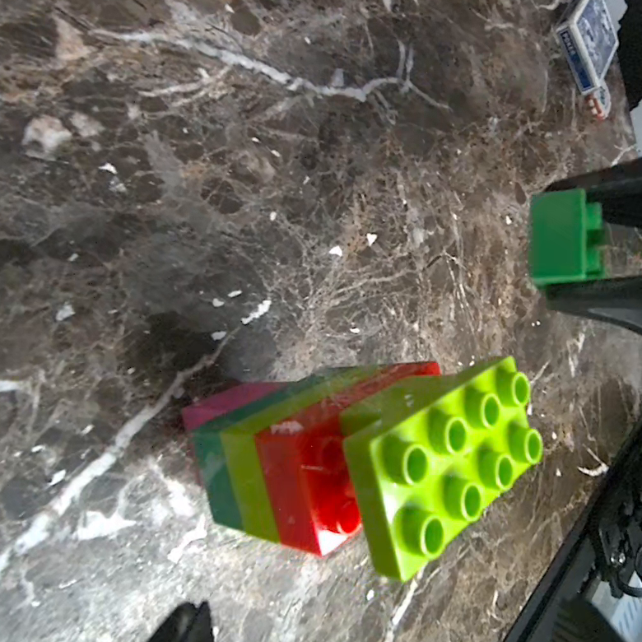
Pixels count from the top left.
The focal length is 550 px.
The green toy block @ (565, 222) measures 2.6 cm across.
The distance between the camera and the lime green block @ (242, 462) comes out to 16.2 cm.
